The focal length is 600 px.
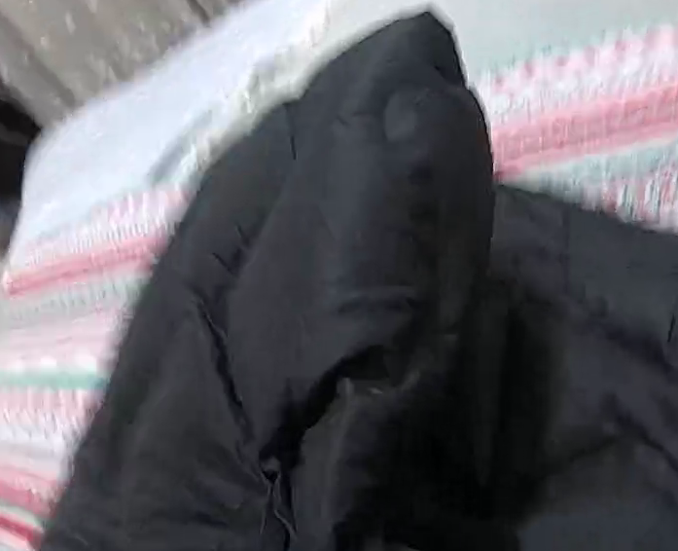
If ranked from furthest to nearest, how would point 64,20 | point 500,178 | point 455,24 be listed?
point 64,20 → point 455,24 → point 500,178

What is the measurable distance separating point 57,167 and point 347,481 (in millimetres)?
1277

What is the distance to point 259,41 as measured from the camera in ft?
3.366

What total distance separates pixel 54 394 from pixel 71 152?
0.892 metres

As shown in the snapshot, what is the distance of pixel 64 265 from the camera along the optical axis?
28.35 inches

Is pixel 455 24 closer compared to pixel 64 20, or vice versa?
pixel 455 24

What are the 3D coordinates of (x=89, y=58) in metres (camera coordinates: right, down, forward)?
(-0.963, -0.869, 2.104)

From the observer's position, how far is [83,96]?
2.156 meters

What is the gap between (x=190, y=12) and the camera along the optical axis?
85.60 inches

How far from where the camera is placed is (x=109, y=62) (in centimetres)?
214.0

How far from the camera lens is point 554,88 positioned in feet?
1.457

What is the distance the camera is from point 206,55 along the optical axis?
1.180 metres

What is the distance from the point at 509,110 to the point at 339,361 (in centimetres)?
39.1

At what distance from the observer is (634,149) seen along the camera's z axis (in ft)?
1.145

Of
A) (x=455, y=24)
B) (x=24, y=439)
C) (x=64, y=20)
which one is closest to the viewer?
(x=24, y=439)

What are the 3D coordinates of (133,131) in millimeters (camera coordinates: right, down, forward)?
(-365, -264, 1016)

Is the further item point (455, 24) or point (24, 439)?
point (455, 24)

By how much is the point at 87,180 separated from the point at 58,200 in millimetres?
73

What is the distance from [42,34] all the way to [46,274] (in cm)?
173.2

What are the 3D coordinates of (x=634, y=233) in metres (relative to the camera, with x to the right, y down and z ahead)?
(0.142, -0.023, 0.265)

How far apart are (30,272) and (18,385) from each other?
289mm

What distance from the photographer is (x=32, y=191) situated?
1.173 meters
